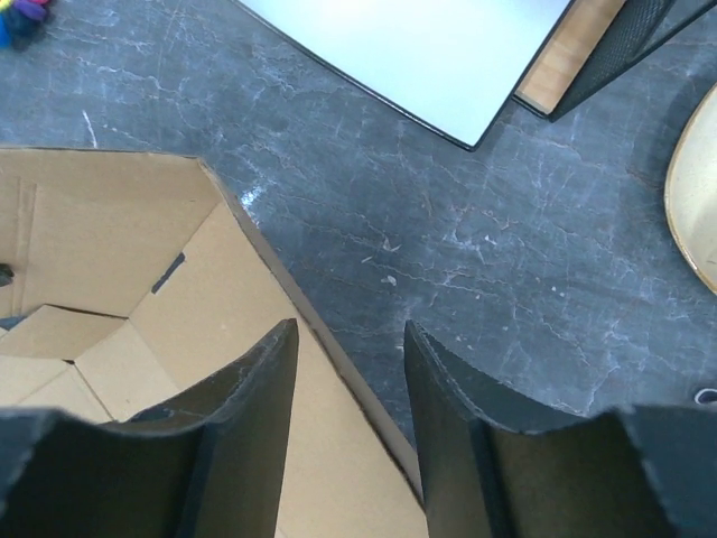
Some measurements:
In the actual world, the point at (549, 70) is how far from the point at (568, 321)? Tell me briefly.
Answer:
It comes to 0.175 meters.
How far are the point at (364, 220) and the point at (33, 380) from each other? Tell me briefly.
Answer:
~0.261 meters
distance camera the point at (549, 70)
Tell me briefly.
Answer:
Roughly 0.294 meters from the viewpoint.
